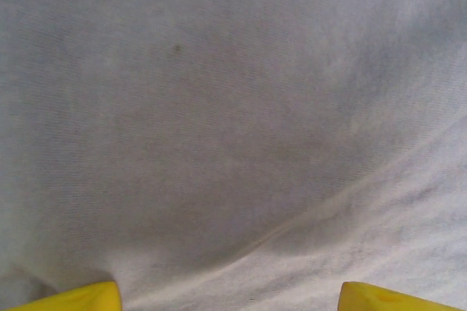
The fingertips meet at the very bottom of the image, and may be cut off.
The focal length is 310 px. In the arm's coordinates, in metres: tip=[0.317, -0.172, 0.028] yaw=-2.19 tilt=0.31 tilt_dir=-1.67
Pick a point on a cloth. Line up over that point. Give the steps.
Cloth: at (230, 156)
Spot straight below the gripper: (223, 284)
Error right in the picture ~ 0.003 m
Error up in the picture ~ 0.043 m
Picture right, in the arm's axes = (cos(yaw), sin(yaw)) = (cos(-2.19), sin(-2.19)) = (-0.580, -0.814)
Picture up, in the arm's axes = (-sin(yaw), cos(yaw)) = (0.814, -0.580)
Move = error right * picture right + error up * picture up = 0.003 * (-0.580, -0.814) + 0.043 * (0.814, -0.580) = (0.033, -0.027) m
Goal = tip + move = (0.317, -0.172) + (0.033, -0.027) = (0.350, -0.199) m
Length of the move = sqrt(0.033**2 + (-0.027)**2) = 0.043 m
Lined up to begin with (within 0.02 m)? 0.043 >= 0.02, so no
